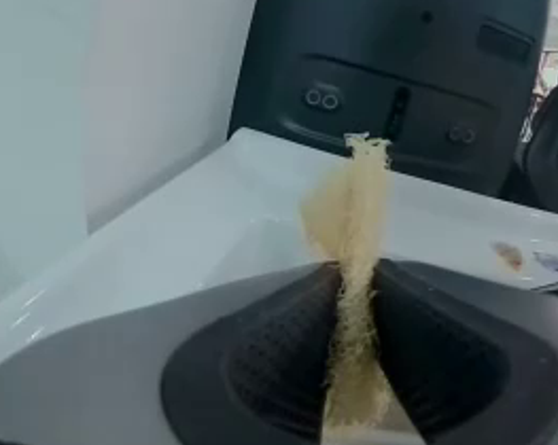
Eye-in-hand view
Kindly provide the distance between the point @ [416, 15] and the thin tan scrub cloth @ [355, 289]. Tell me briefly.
Roughly 416 millimeters.
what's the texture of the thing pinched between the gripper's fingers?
rough and fibrous, with frayed edges
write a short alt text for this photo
a gripper holds a rough, fibrous piece of material above a glossy white surface.
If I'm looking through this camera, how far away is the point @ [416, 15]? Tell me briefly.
347 millimeters or so.
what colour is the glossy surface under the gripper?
white
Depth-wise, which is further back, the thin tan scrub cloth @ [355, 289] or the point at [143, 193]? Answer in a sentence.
It's the point at [143, 193].
